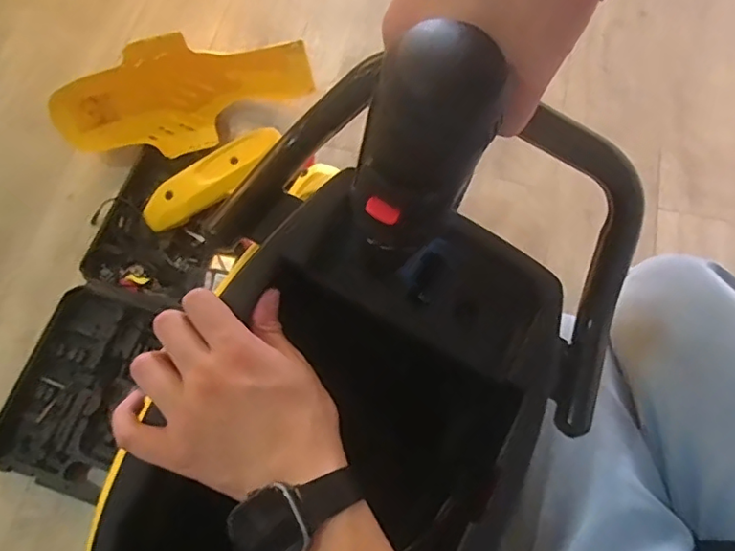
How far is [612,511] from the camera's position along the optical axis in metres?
0.459

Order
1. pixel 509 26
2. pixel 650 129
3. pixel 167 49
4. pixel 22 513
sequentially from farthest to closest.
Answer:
1. pixel 650 129
2. pixel 167 49
3. pixel 22 513
4. pixel 509 26

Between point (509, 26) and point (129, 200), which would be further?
point (129, 200)

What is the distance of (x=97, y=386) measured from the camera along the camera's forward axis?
965 mm

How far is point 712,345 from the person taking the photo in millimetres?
467

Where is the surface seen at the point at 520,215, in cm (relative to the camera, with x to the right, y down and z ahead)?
(29.8, -11.7, 108.6)

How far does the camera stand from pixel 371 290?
377 mm

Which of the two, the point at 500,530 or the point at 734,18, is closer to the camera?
the point at 500,530

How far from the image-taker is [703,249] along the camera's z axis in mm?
1109

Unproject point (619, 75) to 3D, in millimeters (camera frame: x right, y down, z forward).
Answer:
(544, -433, 1202)

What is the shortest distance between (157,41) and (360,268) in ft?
2.696

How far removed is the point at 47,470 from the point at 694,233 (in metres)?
1.257

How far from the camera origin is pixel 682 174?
3.691 ft

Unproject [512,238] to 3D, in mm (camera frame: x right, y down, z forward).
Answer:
(286, -73, 1099)

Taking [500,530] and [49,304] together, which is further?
[49,304]

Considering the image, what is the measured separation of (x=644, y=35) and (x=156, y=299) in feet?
3.811

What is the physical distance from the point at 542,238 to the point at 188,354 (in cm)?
89.4

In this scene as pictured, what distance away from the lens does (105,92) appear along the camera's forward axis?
1094mm

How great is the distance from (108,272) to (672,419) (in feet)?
3.052

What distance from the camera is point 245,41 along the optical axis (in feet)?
4.123

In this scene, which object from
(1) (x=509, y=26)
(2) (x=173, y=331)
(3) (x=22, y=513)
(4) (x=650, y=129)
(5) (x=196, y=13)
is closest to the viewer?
(1) (x=509, y=26)

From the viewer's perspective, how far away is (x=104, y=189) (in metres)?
1.122

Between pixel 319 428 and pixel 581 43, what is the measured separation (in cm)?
118.2
